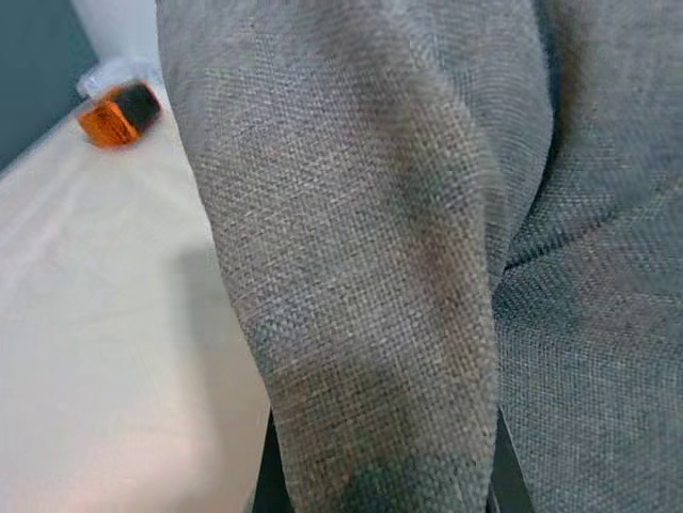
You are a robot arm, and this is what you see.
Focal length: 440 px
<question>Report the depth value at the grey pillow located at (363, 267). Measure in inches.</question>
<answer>Looks like 2.6 in.</answer>
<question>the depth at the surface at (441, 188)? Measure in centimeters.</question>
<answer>Somewhere near 6.3 cm.</answer>
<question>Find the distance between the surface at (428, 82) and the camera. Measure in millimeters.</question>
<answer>Maybe 64 mm.</answer>
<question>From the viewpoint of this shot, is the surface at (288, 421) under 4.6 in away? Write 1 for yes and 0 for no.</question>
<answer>1</answer>
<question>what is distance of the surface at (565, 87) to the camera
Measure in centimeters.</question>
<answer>That's 8.3 cm.</answer>
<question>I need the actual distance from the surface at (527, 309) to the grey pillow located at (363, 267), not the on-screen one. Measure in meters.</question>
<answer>That's roughly 0.048 m.</answer>
